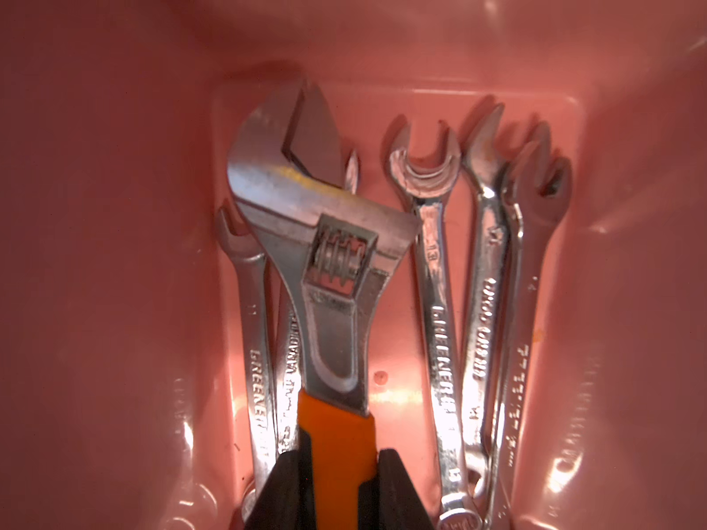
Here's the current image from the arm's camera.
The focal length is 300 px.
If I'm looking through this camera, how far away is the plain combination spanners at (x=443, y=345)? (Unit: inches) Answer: That's 4.8 in.
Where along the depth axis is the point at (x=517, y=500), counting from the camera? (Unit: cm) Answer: The depth is 13.4 cm.
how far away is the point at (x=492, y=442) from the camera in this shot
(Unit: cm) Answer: Somewhere near 13.1 cm.
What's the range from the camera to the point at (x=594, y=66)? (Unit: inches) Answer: It's about 3.9 in away.
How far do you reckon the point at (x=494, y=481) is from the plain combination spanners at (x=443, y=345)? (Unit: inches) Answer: Looks like 2.7 in.
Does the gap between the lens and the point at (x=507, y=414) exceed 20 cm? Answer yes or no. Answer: No
